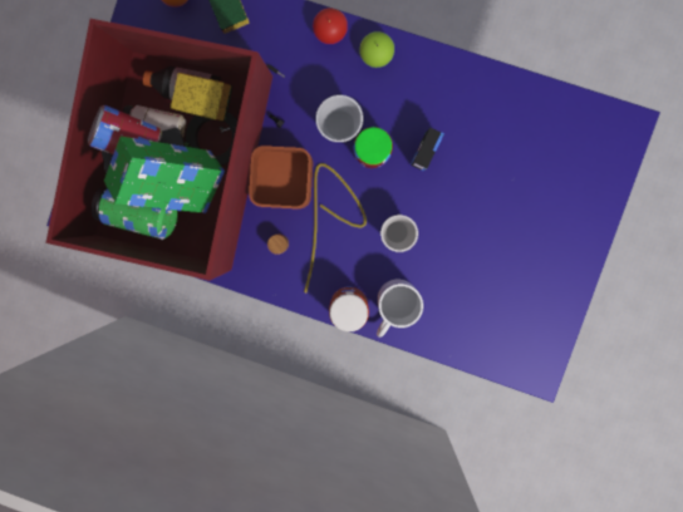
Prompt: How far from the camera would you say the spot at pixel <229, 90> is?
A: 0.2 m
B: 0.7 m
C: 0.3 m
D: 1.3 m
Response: D: 1.3 m

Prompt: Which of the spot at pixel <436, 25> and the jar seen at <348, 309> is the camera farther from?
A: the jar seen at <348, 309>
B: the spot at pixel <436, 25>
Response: B: the spot at pixel <436, 25>

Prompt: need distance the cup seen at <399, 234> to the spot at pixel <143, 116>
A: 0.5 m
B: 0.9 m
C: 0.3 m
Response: A: 0.5 m

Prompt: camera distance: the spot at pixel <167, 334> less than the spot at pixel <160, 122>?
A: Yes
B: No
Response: B: No

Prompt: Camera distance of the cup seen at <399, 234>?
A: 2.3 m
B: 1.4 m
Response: B: 1.4 m

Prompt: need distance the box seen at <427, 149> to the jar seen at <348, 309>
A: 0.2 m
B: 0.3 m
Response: B: 0.3 m

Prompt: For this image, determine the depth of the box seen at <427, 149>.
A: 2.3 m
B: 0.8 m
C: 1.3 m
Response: C: 1.3 m

